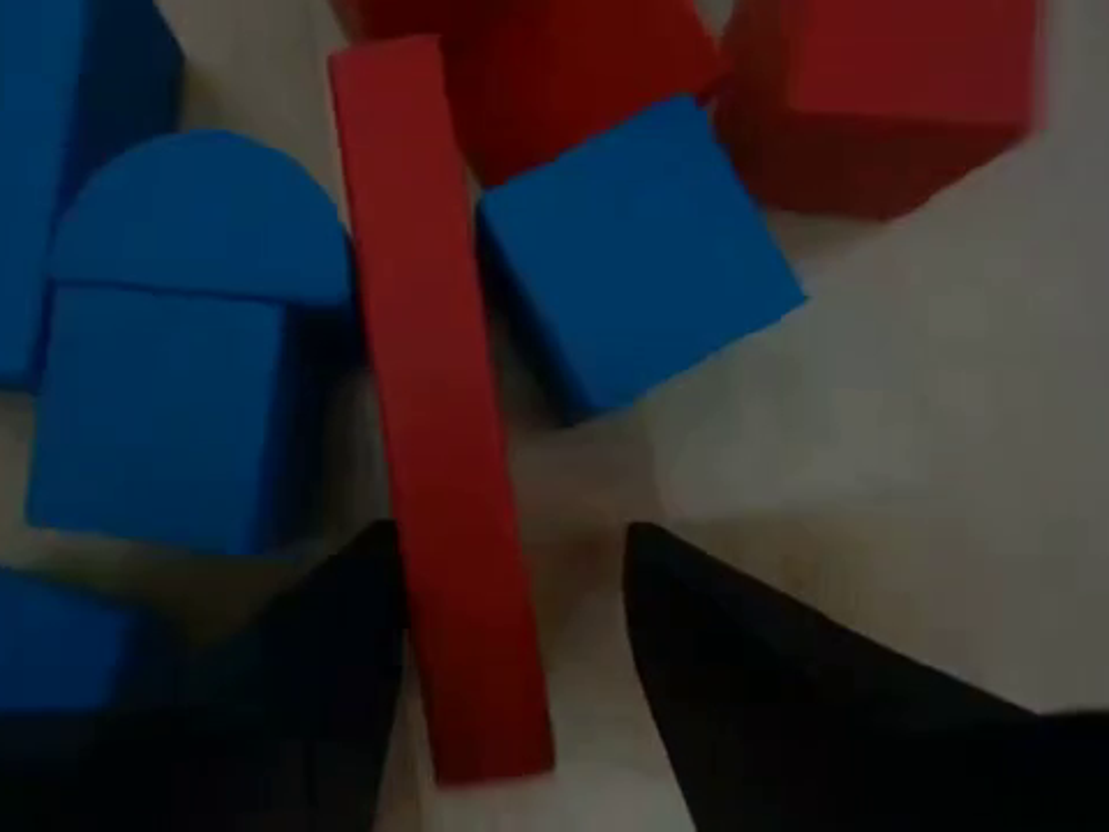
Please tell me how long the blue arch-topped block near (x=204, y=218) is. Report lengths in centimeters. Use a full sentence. The maximum extent of the blue arch-topped block near (x=204, y=218) is roughly 3.4 centimeters.
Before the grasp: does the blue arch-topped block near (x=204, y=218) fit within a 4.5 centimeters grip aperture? Yes.
